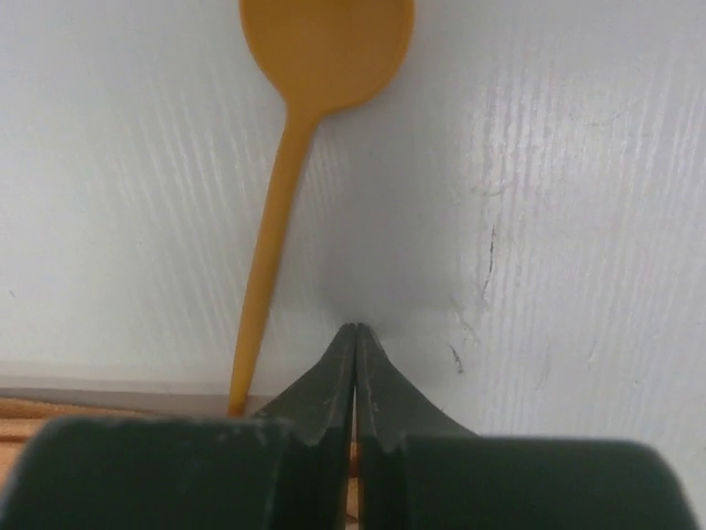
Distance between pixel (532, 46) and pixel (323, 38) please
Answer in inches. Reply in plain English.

From pixel (532, 46) to pixel (323, 38) it is 1.9 in.

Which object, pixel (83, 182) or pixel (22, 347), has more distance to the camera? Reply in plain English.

Between pixel (83, 182) and pixel (22, 347), the object deeper in the scene is pixel (22, 347).

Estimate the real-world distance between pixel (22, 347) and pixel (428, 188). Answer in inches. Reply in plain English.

Measured point to point, pixel (22, 347) and pixel (428, 188) are 6.6 in apart.

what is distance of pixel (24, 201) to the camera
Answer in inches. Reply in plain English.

The image puts pixel (24, 201) at a depth of 5.4 in.

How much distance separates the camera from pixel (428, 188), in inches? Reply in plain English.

In this image, the depth of pixel (428, 188) is roughly 4.7 in.

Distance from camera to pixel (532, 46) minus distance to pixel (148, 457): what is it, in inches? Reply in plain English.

Relative to the camera, pixel (532, 46) is deeper than pixel (148, 457) by 2.6 in.

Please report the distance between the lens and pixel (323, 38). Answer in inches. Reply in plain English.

Judging by eye, pixel (323, 38) is 4.0 in from the camera.

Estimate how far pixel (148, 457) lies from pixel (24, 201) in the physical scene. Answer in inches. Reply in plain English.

The estimated distance from pixel (148, 457) to pixel (24, 201) is 5.5 in.

